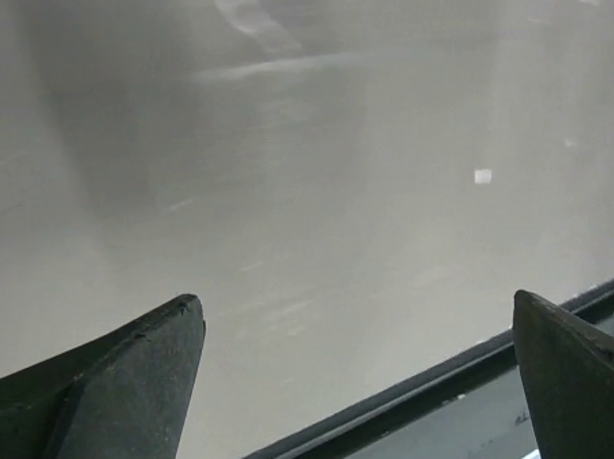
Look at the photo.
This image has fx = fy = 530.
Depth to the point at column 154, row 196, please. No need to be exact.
18 centimetres
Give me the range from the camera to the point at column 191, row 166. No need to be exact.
18 centimetres
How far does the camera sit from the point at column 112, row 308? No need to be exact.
19 centimetres
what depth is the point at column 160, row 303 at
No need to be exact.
20 centimetres
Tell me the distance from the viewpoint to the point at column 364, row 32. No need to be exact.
19 centimetres
